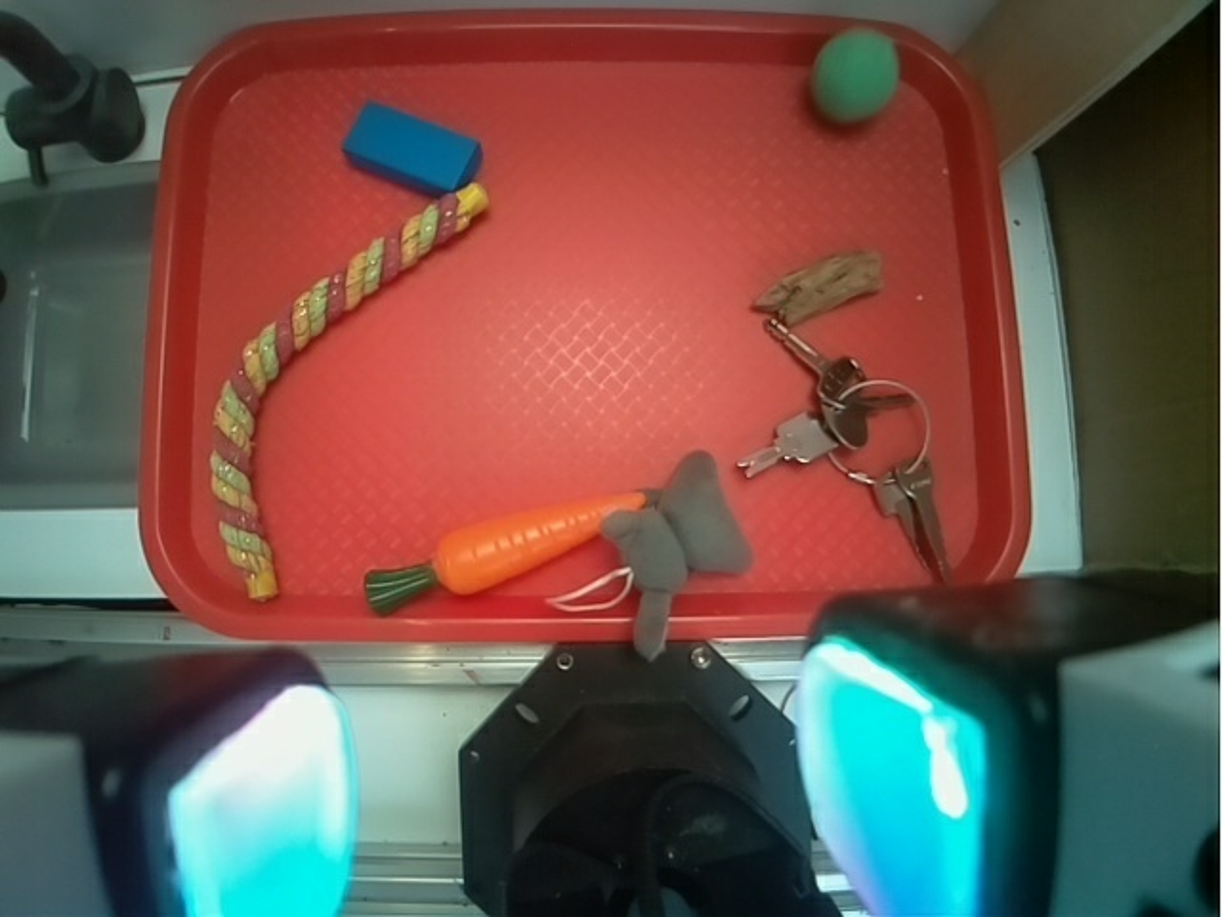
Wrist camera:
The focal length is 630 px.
To reach the blue block located at (392, 144), which way would the tray located at (579, 342) need to slide across the image, right or left?
Left.
Is the blue block located at (392, 144) too wide to grasp if the fingers open to 6 centimeters? Return a boolean.
False
From the tray located at (579, 342), which vertical direction in the image leads to the blue block located at (392, 144)? Say up or down.
Up.
